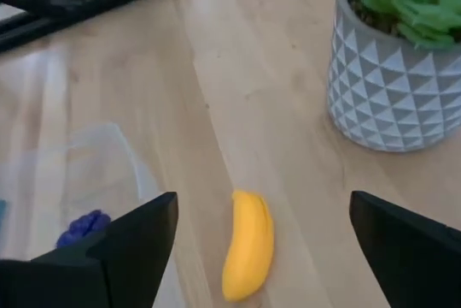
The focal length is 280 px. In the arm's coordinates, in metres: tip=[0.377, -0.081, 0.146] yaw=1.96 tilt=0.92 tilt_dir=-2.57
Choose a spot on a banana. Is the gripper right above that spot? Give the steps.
Banana: pixel (249, 256)
Spot straight below the gripper: (289, 266)
Gap right in the image ~ -0.029 m
Gap up in the image ~ 0.005 m
Image right, in the arm's axes = (cos(yaw), sin(yaw)) = (cos(1.96), sin(1.96)) = (-0.379, 0.925)
Image up, in the arm's axes = (-sin(yaw), cos(yaw)) = (-0.925, -0.379)
Move = gap right * image right + gap up * image up = -0.029 * (-0.379, 0.925) + 0.005 * (-0.925, -0.379) = (0.006, -0.029) m
Target = tip + move = (0.377, -0.081) + (0.006, -0.029) = (0.383, -0.110) m
Length of the move = sqrt(0.006**2 + (-0.029)**2) = 0.030 m
Lined up (within 0.02 m)? 0.030 >= 0.02, so no
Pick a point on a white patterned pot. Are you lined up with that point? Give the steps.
White patterned pot: pixel (407, 91)
Spot straight below the gripper: (289, 266)
Gap right in the image ~ 0.096 m
Gap up in the image ~ 0.097 m
Image right, in the arm's axes = (cos(yaw), sin(yaw)) = (cos(1.96), sin(1.96)) = (-0.379, 0.925)
Image up, in the arm's axes = (-sin(yaw), cos(yaw)) = (-0.925, -0.379)
Move = gap right * image right + gap up * image up = 0.096 * (-0.379, 0.925) + 0.097 * (-0.925, -0.379) = (-0.126, 0.052) m
Target = tip + move = (0.377, -0.081) + (-0.126, 0.052) = (0.251, -0.029) m
Length of the move = sqrt((-0.126)**2 + 0.052**2) = 0.136 m
Lined up (within 0.02 m)? 0.136 >= 0.02, so no
